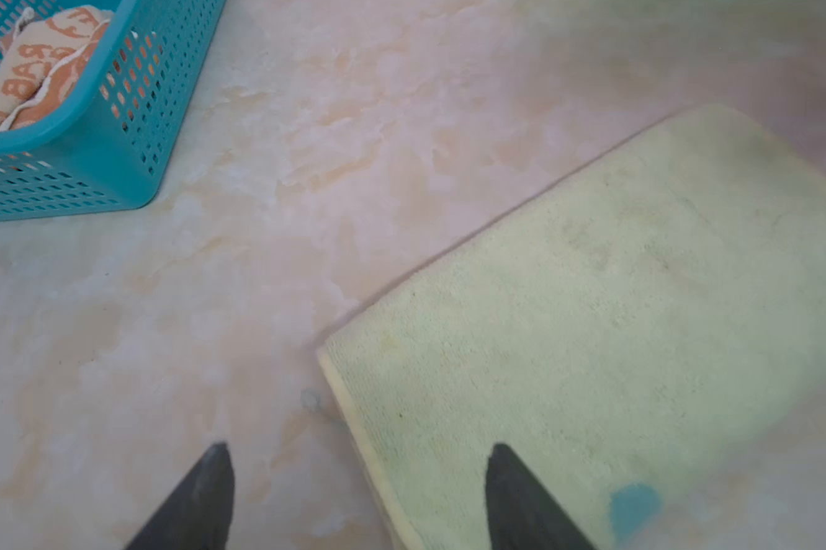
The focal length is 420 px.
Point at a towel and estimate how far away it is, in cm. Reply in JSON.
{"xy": [616, 335], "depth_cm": 20.2}
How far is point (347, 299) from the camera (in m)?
0.242
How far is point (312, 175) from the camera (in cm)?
29.7
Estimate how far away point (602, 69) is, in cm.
28.8
